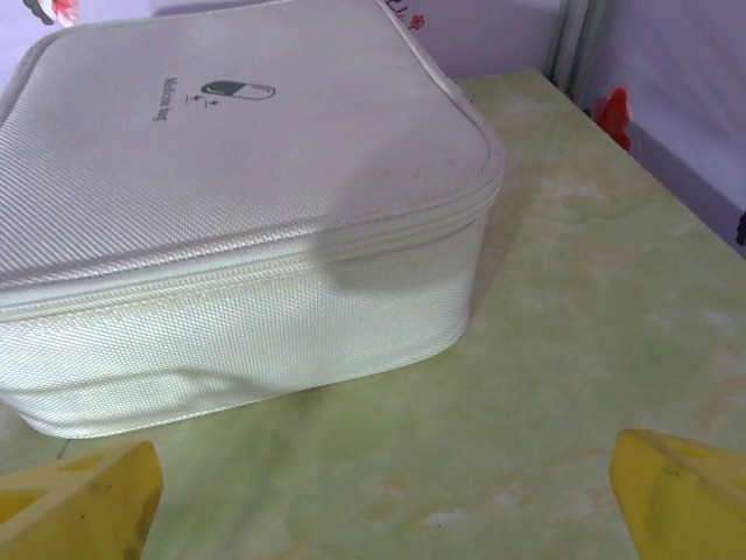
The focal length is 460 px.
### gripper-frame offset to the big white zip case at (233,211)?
left: 49 mm, then up: 30 mm, then forward: 77 mm

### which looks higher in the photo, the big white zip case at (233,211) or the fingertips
the big white zip case at (233,211)

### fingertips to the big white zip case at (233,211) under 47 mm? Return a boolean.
false

